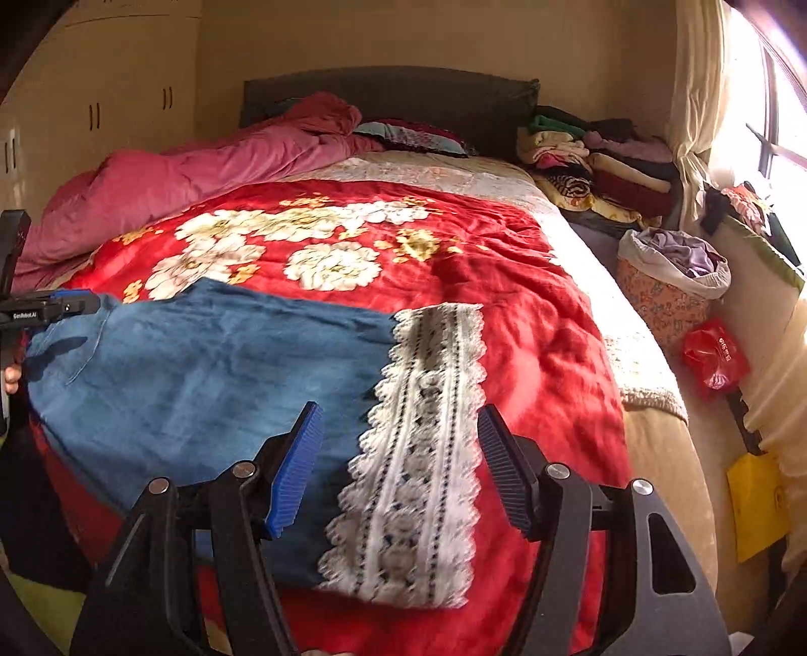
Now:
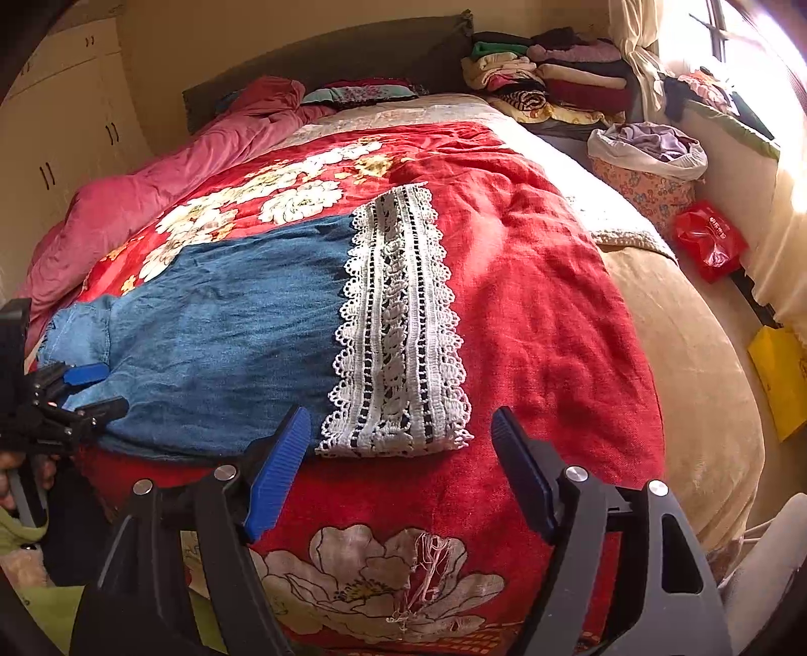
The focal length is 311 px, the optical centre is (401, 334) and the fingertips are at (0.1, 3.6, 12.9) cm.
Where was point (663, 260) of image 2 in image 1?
[677, 424]
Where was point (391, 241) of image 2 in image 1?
[431, 371]
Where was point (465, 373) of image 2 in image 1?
[475, 549]
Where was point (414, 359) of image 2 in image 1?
[430, 526]
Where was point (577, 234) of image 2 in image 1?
[609, 399]
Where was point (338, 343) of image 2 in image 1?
[349, 475]
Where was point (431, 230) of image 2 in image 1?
[473, 368]
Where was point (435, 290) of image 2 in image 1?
[463, 449]
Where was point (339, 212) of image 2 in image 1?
[374, 300]
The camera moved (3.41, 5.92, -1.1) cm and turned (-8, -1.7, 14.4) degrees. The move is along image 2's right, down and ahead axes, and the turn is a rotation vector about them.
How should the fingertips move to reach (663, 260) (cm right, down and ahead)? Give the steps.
Match in image 1: (677, 424)
Lens distortion: too large to triangulate
Depth by eye ≈ 20.1 cm
Right of the camera ≈ 23.8 cm
Down from the camera ≈ -6.7 cm
Offset = (right, down, depth) - fingertips = (23.8, -6.7, 20.1) - (0.1, 3.6, 12.9) = (23.7, -10.3, 7.2) cm
If I closed now, would that point be between the fingertips? no
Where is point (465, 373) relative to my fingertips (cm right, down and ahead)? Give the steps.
Match in image 1: (475, 549)
Lens distortion: too large to triangulate
Depth by eye ≈ 15.5 cm
Right of the camera = (x - centre x) × depth / focal length = (465 - 401) × 15.5 / 311 = 3.2 cm
Down from the camera = (y - centre y) × depth / focal length = (373 - 334) × 15.5 / 311 = 1.9 cm
Offset = (right, down, depth) - fingertips = (3.2, 1.9, 15.5) - (0.1, 3.6, 12.9) = (3.1, -1.7, 2.6) cm
If I closed now, would that point be between the fingertips? no
